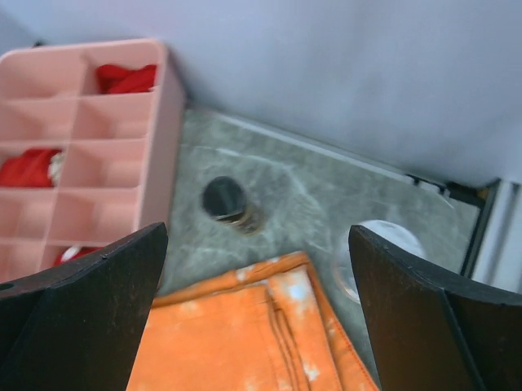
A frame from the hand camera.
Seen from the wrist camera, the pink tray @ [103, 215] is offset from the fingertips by twenty centimetres left.
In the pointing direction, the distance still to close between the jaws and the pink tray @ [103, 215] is fifteen centimetres.
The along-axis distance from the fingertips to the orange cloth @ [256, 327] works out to two centimetres.
